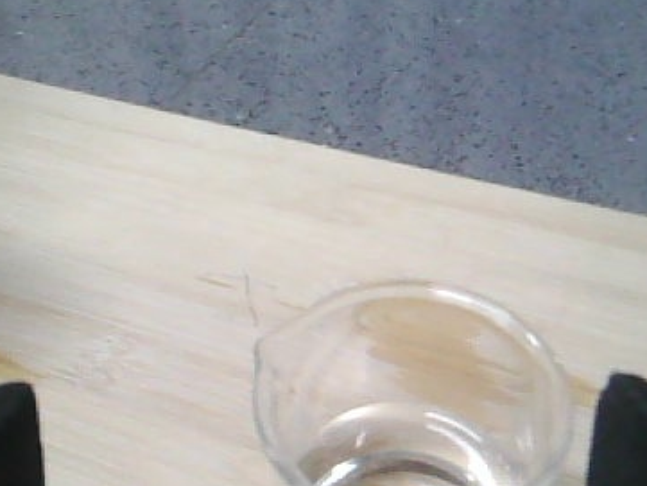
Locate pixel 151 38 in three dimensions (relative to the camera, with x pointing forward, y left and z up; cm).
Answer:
(39.2, 7.7, 9.2)

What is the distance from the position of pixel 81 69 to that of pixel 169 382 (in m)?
0.201

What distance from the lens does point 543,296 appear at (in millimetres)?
236

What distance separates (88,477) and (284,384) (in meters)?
0.076

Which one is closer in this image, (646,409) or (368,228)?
(646,409)

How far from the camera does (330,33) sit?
1.285ft

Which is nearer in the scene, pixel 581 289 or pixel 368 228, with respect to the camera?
pixel 581 289

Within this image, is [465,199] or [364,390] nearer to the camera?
[364,390]

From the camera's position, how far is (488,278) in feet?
0.793

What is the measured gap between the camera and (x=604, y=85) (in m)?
0.350

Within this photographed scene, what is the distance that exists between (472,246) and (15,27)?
25.9 centimetres

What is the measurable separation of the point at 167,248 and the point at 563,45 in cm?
20.9

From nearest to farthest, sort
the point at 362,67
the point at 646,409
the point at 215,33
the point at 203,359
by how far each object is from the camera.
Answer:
1. the point at 646,409
2. the point at 203,359
3. the point at 362,67
4. the point at 215,33

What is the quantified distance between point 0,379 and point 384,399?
0.106 metres

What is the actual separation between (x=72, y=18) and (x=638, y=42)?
0.256 m

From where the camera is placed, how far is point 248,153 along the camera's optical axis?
291mm

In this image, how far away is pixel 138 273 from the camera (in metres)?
0.249

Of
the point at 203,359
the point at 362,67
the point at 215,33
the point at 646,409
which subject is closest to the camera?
the point at 646,409

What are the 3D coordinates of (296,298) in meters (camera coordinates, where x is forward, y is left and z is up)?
(0.238, 0.007, -0.015)

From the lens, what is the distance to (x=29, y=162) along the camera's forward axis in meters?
0.292

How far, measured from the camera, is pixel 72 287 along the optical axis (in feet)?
0.805

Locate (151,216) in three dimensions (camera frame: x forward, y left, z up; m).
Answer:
(0.268, 0.053, 0.008)

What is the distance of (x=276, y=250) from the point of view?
10.00 inches
